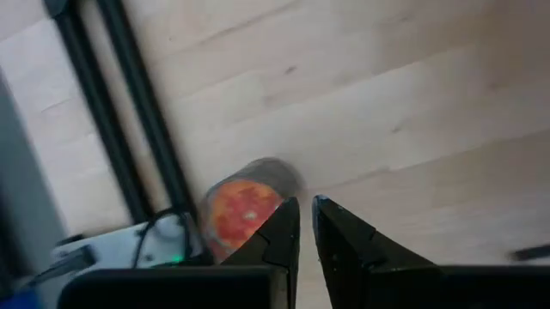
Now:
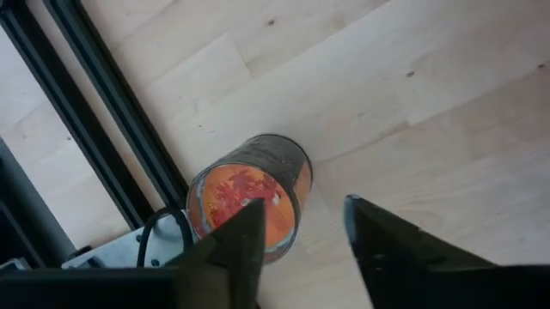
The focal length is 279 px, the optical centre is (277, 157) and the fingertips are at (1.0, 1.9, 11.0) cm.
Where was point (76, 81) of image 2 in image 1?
[109, 85]
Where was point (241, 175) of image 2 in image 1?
[249, 190]
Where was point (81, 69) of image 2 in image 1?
[116, 74]
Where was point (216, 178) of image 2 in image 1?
[227, 190]
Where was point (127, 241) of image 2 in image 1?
[124, 235]
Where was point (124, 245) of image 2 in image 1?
[120, 237]
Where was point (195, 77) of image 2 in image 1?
[218, 101]
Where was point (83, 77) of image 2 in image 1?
[116, 82]
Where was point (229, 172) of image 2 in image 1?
[241, 186]
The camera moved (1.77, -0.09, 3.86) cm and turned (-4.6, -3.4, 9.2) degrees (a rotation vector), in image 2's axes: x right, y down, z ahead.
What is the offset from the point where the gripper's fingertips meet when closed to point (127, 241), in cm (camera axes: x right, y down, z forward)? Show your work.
Match in image 1: (124, 235)
Lens distortion: small
Corrected for the turn = (124, 235) rotated by (4.6, 3.4, -9.2) degrees = (160, 230)
Disparity in x = 160 - 127 = 33 px
Pixels from centre = 160 - 277 = -117 px
Depth = (focal length * move right - pixels from centre * move ahead) / disparity = (279 * 1.77 - (-117) * 3.86) / 33 = (493.83 - (-451.62)) / 33 = 945.45 / 33 = 28.7 cm
Right of the camera: about -15.6 cm
Down from the camera: about 8.8 cm
From the fingertips = (right, down, depth) - fingertips = (-15.6, 8.8, 28.7) - (1.0, 1.9, 11.0) = (-16.6, 6.9, 17.7) cm
Between the fingers? no
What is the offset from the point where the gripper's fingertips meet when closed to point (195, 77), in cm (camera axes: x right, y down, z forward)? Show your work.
Match in image 1: (218, 101)
Lens distortion: small
Corrected for the turn = (218, 101) rotated by (4.6, 3.4, -9.2) degrees = (224, 87)
Disparity in x = 224 - 195 = 29 px
Pixels from centre = 224 - 277 = -53 px
Depth = (focal length * move right - pixels from centre * move ahead) / disparity = (279 * 1.77 - (-53) * 3.86) / 29 = (493.83 - (-204.58)) / 29 = 698.41 / 29 = 24.1 cm
Right of the camera = (x - centre x) * depth / focal length = (195 - 277) * 24.1 / 279 = -7.1 cm
Down from the camera = (y - centre y) * depth / focal length = (77 - 157) * 24.1 / 279 = -6.9 cm
From the fingertips = (right, down, depth) - fingertips = (-7.1, -6.9, 24.1) - (1.0, 1.9, 11.0) = (-8.1, -8.8, 13.1) cm
Between the fingers? no
